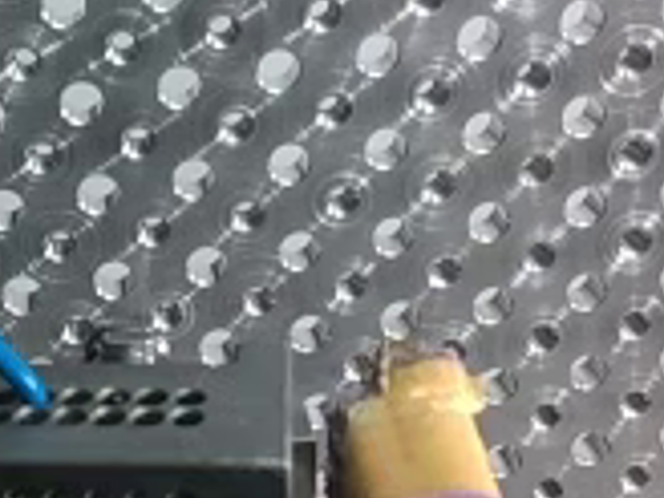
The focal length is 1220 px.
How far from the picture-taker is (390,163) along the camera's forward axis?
0.853 ft

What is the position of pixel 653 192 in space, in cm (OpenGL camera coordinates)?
(6.7, 1.2, -27.4)

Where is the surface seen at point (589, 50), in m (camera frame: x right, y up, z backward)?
(0.051, 0.040, -0.258)

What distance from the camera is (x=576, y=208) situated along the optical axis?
0.273 m

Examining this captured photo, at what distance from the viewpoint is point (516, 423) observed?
0.293 m

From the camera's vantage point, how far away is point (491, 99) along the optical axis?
25.8 centimetres

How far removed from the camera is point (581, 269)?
0.916ft

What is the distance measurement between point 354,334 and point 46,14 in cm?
9.8

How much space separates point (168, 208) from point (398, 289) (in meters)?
0.055

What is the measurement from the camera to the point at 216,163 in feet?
0.824

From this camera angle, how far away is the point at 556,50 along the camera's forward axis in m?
0.256

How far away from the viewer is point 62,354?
0.264m

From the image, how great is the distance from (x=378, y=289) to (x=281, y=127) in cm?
4.4

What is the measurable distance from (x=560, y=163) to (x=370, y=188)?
0.040 m
